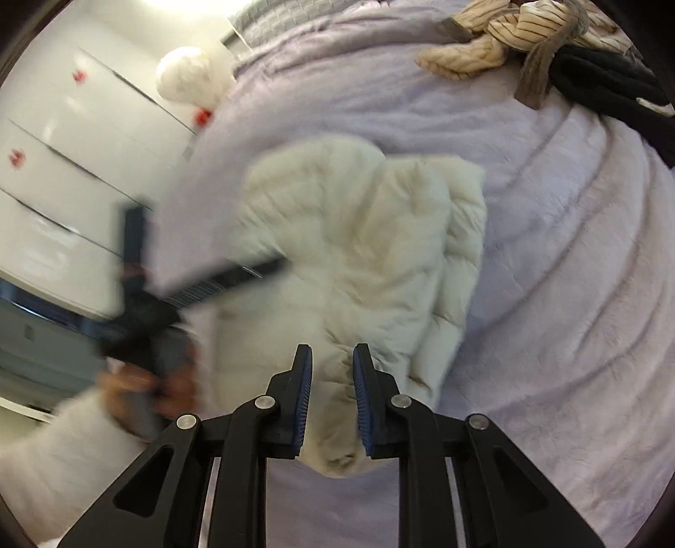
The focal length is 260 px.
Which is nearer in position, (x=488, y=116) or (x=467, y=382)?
(x=467, y=382)

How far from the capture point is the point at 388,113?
1.160 feet

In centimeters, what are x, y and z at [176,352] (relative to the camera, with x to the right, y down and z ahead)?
(-12.0, 5.0, 17.3)

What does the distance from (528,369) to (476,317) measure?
0.067 m

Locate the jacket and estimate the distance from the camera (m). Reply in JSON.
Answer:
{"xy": [363, 236], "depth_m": 0.170}

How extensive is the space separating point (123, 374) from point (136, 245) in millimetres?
99

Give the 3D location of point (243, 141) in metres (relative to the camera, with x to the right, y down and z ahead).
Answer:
(-0.236, -0.392, 0.599)

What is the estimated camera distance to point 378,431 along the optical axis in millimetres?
67

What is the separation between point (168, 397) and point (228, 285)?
105 millimetres

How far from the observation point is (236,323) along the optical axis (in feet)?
0.646

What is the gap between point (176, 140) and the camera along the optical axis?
4.873ft

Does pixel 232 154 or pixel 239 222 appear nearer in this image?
pixel 239 222

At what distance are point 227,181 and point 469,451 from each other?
2.076 ft

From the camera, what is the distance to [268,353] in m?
0.173

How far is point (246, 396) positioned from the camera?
17.4 cm

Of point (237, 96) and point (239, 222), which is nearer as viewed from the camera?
point (239, 222)

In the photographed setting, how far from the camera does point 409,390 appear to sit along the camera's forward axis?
143 millimetres

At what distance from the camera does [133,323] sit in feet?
0.443
